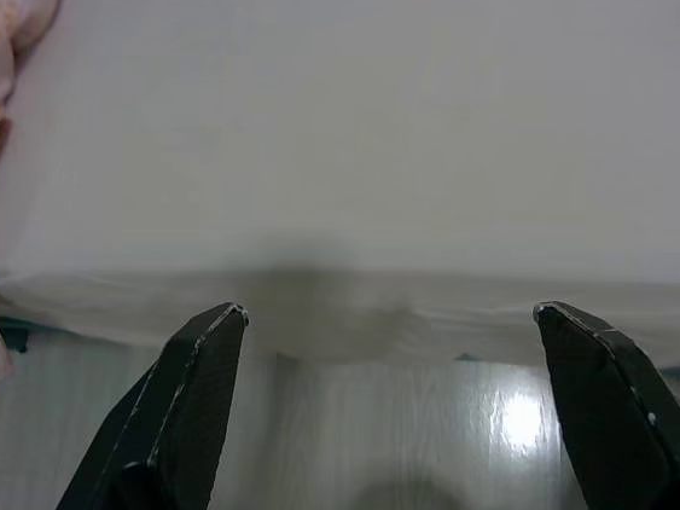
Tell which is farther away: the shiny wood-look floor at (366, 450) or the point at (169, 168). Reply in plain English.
Ranking the shiny wood-look floor at (366, 450) and the point at (169, 168) by depth, the farther comes out as the shiny wood-look floor at (366, 450).
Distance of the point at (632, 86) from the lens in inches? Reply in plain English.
The distance between the lens and the point at (632, 86) is 11in.
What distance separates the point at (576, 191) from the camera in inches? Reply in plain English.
The point at (576, 191) appears at a camera distance of 11in.
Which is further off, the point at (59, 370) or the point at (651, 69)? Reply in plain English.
Given the point at (59, 370) and the point at (651, 69), the farther one from the lens is the point at (59, 370).
